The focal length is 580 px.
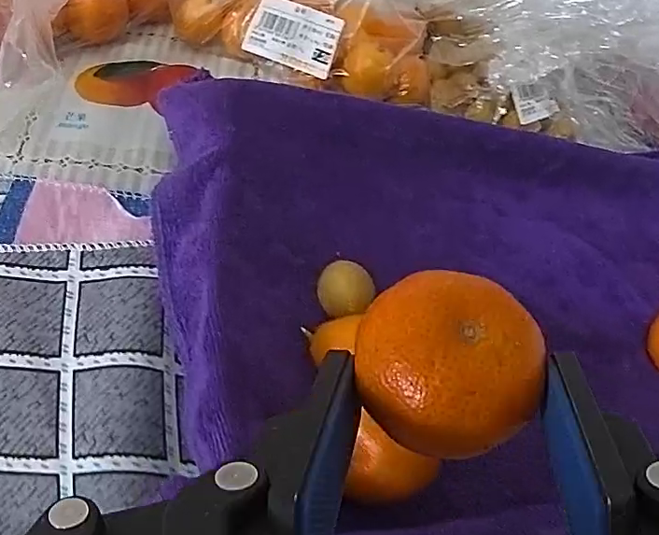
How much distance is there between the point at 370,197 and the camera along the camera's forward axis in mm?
280

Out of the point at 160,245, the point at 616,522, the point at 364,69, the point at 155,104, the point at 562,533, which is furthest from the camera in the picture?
the point at 364,69

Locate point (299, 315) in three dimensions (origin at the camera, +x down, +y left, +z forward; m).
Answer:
(0.018, 0.012, 0.222)

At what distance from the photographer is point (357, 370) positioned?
0.374 feet

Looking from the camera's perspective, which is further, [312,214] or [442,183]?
[442,183]

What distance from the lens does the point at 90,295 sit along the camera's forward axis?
21.6 cm

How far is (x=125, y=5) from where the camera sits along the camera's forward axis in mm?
305

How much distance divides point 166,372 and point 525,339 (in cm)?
14.2

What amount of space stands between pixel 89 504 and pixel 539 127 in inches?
13.22

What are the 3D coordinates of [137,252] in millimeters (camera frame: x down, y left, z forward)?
(-5, 80, 230)

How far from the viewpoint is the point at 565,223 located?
0.318m

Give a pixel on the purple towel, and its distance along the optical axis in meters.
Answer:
[460,190], 0.304 meters

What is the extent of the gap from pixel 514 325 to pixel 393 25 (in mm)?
262

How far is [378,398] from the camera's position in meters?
0.109

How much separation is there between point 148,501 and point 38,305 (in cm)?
8.9

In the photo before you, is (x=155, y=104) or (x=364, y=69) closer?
(x=155, y=104)

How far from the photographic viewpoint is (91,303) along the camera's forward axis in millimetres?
213

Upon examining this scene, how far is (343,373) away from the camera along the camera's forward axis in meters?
0.112
